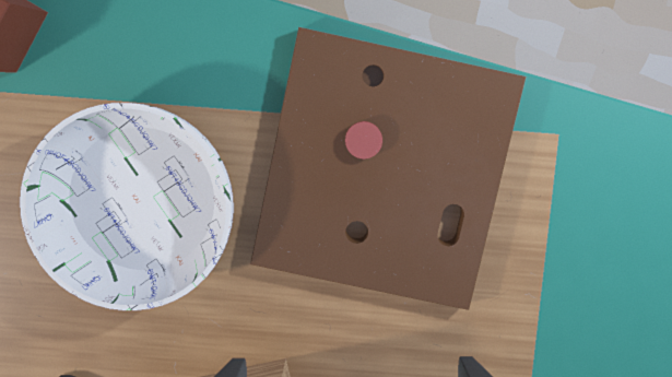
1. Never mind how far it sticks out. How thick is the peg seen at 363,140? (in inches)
1 in
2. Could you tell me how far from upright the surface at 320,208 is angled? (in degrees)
90°
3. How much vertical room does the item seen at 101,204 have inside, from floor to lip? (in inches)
1 in
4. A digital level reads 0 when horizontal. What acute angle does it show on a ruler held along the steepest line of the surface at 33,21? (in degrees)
90°
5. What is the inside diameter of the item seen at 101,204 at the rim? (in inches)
5 in
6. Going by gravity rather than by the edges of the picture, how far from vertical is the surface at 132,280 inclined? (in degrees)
45°
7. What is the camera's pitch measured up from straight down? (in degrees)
11°
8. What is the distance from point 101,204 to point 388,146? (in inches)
8 in
